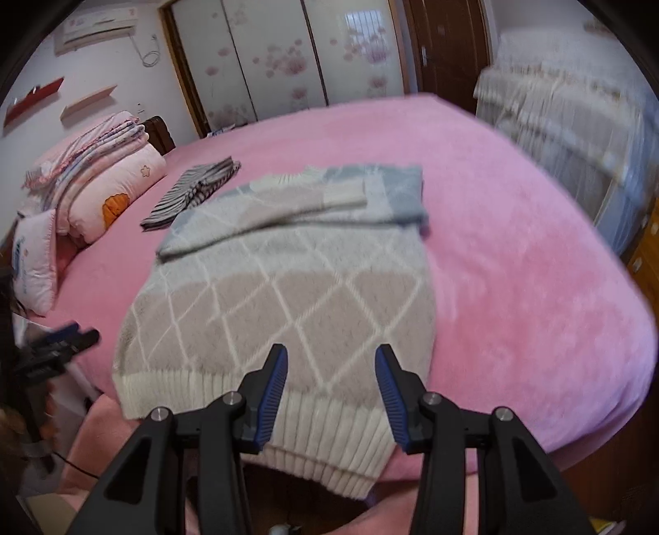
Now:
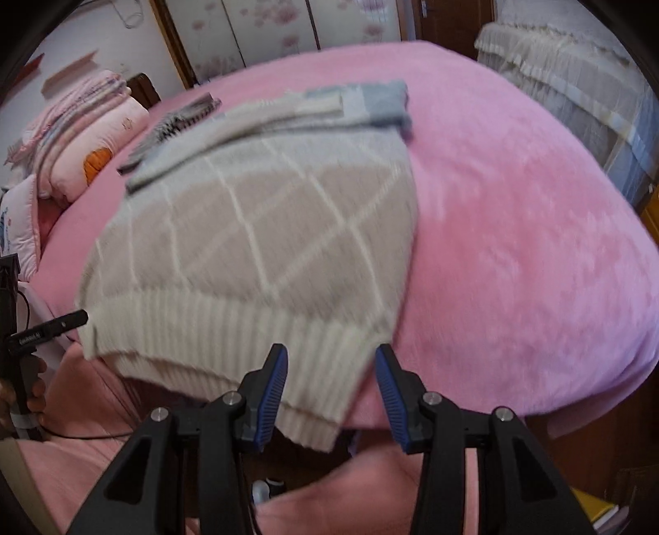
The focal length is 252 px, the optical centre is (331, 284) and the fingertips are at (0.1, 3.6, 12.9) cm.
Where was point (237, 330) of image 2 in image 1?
[297, 415]
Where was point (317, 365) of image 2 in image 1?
[362, 438]
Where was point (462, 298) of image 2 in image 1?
[467, 387]
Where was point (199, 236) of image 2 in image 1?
[251, 329]
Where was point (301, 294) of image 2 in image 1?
[350, 390]
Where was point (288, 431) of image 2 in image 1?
[332, 486]
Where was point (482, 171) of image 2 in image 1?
[488, 267]
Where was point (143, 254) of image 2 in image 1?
[193, 338]
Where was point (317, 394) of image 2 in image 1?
[360, 458]
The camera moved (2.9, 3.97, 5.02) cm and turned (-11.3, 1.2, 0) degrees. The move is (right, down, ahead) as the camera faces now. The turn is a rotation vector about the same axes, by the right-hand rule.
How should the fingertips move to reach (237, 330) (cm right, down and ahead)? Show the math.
Same point in image 1: (297, 415)
Lens distortion: noticeable, but triangulation still works here
With the camera's turn undone = (297, 415) rotated by (11.3, -1.2, 0) degrees = (294, 357)
Disparity in x = 294 - 237 = 57 px
Pixels from centre = 294 - 331 = -37 px
Depth = (focal length · move right - pixels from centre · move ahead) / disparity = (252 · 2.9 - (-37) · 5.02) / 57 = (730.8 - (-185.74)) / 57 = 916.54 / 57 = 16.1 cm
Right of the camera ≈ -6.4 cm
Down from the camera ≈ 3.1 cm
Offset = (right, down, depth) - fingertips = (-6.4, 3.1, 16.1) - (0.1, 3.6, 12.9) = (-6.5, -0.5, 3.2) cm
Between the fingers? no
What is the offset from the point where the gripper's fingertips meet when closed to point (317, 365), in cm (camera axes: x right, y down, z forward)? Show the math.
Same point in image 1: (362, 438)
Lens distortion: too large to triangulate
Depth ≈ 14.4 cm
Right of the camera ≈ -0.8 cm
Down from the camera ≈ 4.8 cm
Offset = (right, down, depth) - fingertips = (-0.8, 4.8, 14.4) - (0.1, 3.6, 12.9) = (-0.9, 1.2, 1.5) cm
Between the fingers? maybe
